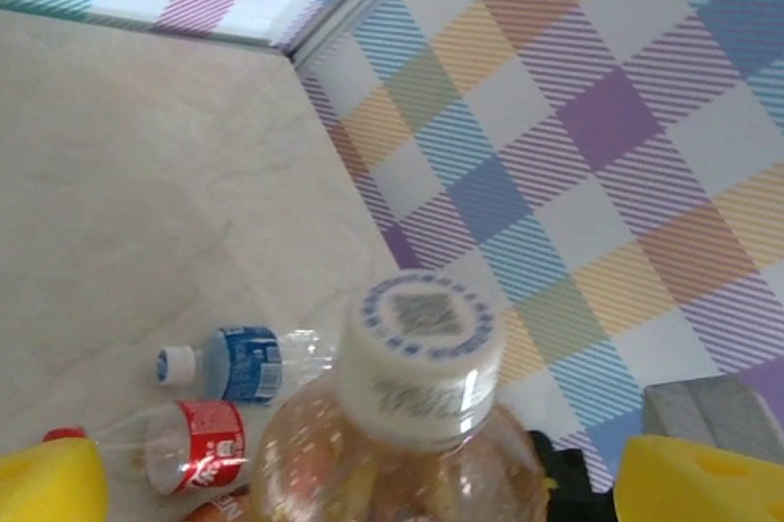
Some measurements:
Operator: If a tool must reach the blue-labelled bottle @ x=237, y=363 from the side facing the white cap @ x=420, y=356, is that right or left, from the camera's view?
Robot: right
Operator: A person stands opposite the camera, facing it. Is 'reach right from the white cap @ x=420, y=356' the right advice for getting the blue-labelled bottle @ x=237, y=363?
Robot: yes
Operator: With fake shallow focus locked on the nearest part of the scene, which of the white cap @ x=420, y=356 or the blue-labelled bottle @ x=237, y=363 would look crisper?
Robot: the white cap
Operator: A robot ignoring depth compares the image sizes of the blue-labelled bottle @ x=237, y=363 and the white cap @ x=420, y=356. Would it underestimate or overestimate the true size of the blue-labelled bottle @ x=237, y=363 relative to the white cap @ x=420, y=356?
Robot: underestimate
